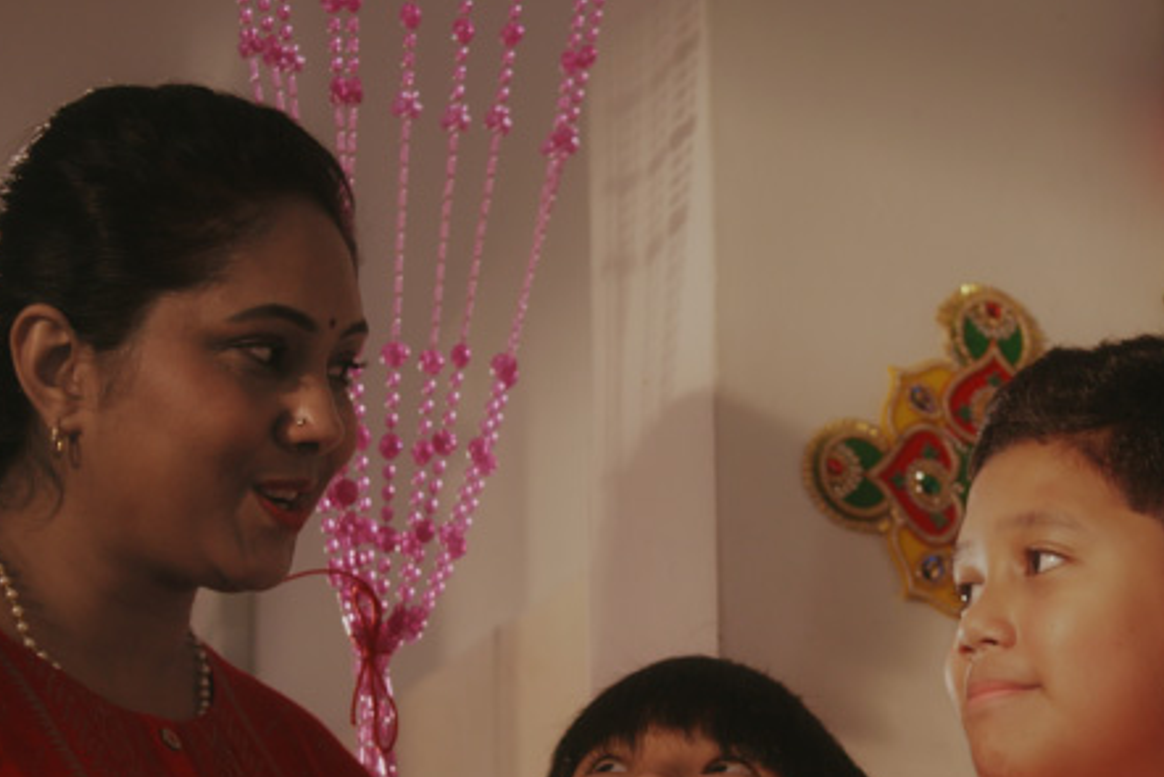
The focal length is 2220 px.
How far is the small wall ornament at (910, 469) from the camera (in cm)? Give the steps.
Edges: (1006, 292), (906, 594)
True span ≈ 23.6 cm
Span in pixels = √((1006 − 906)² + (594 − 292)²) = 318 px
Depth = focal length × true span / span in pixels = 2220 × 23.6 / 318 = 164.8 cm
